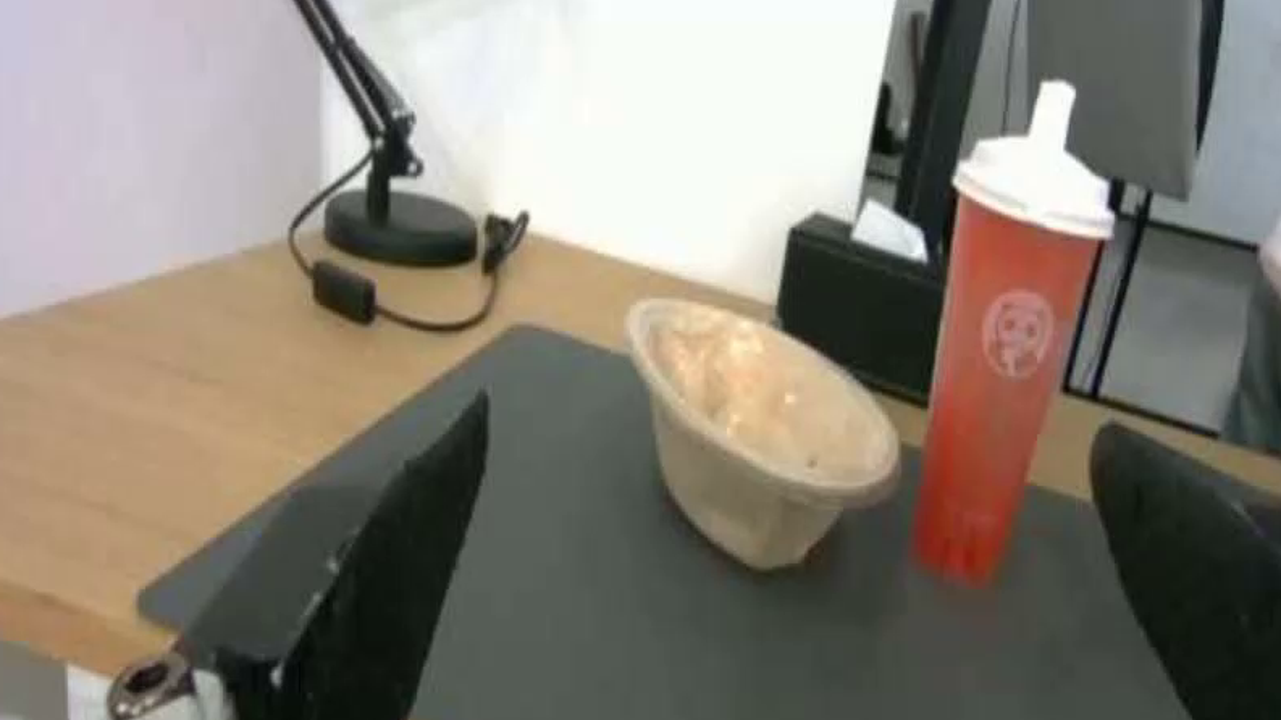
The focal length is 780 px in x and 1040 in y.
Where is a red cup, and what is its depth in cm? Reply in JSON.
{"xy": [1031, 226], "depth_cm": 40.9}
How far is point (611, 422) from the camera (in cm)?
56.2
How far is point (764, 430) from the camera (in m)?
0.532
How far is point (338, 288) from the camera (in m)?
0.611
